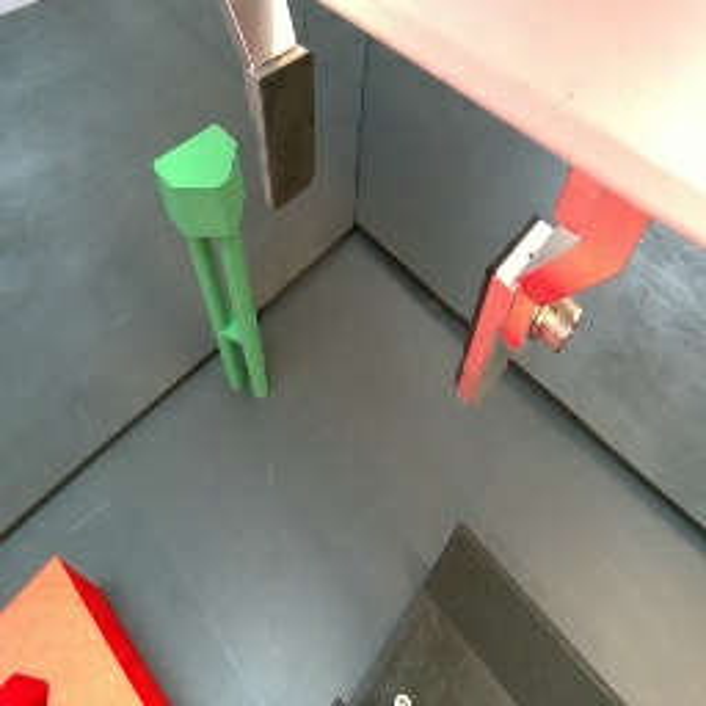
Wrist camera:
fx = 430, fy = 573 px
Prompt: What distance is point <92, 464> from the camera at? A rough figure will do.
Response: Point <92, 464> sits about 31 centimetres away.

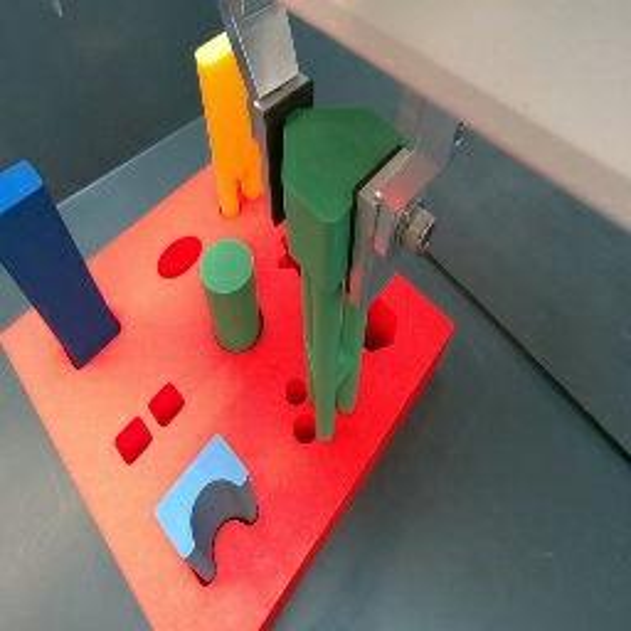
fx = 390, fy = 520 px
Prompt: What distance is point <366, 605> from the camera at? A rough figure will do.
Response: Point <366, 605> sits about 24 centimetres away.

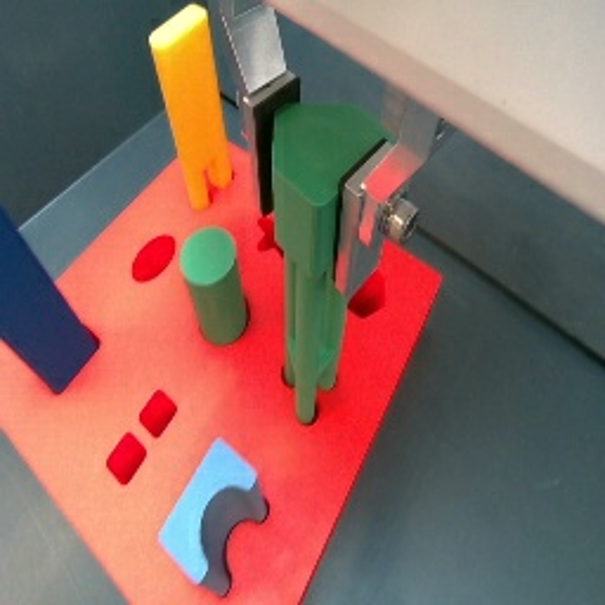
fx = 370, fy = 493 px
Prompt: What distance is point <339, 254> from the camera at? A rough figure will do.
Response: Point <339, 254> sits about 13 centimetres away.

